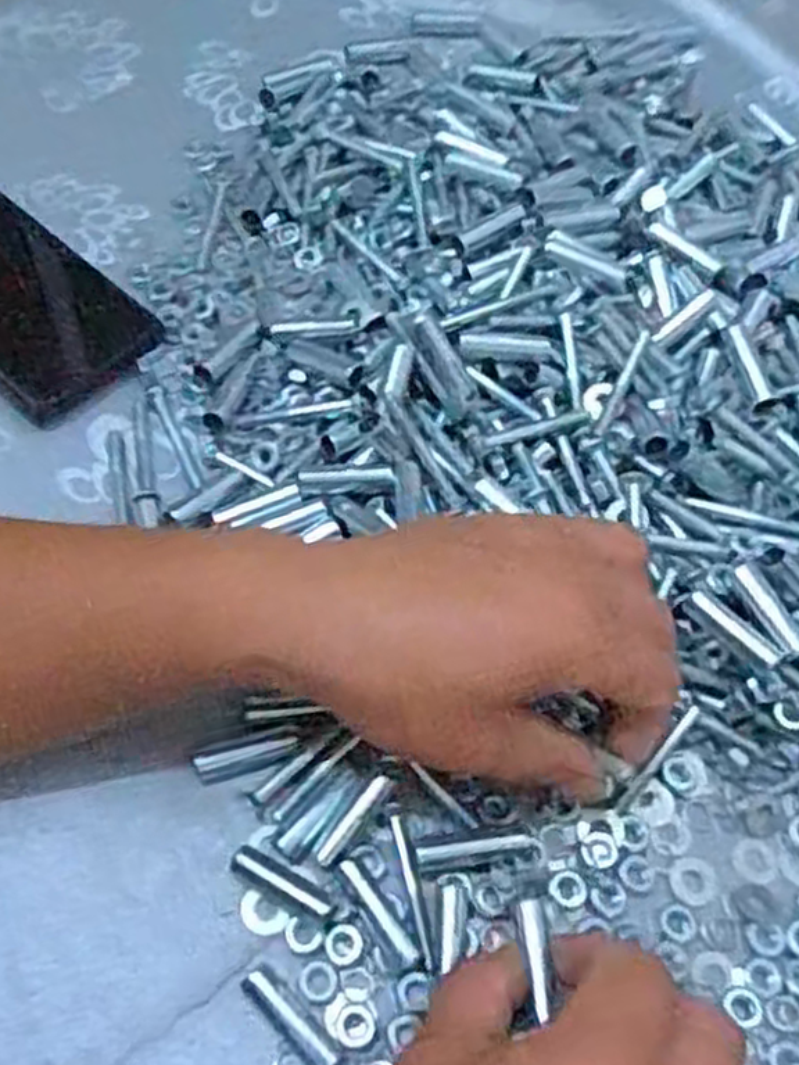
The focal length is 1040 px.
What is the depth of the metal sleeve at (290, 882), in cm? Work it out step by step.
Edges: (235, 852), (333, 916)
True span: about 4.0 cm
Span in the image = sqrt((333 - 235)^2 + (916 - 852)^2) = 117 px
Depth = focal length * true span / span in the image = 1040 * 4.0 / 117 = 35.6 cm
